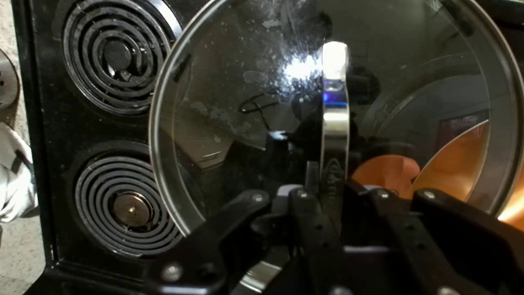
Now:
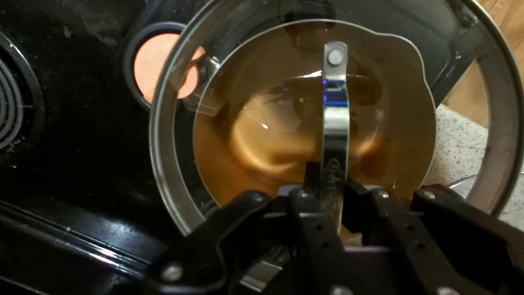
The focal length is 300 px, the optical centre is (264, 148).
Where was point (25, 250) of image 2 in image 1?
out of view
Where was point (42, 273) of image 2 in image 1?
out of view
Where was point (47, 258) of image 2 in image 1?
out of view
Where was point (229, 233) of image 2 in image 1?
on the gripper
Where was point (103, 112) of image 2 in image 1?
hidden
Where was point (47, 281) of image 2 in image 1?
out of view
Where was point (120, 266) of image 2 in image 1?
out of view
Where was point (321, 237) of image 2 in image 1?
on the gripper
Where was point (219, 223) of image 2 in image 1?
on the gripper
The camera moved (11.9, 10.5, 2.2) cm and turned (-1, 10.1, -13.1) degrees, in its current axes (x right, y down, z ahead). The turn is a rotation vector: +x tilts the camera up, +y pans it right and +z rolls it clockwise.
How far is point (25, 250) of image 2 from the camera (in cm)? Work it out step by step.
Match in image 1: out of view, so can't triangulate
Estimated depth ≈ 47.6 cm
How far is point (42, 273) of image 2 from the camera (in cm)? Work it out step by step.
Match in image 1: out of view, so can't triangulate
Estimated depth ≈ 47.3 cm
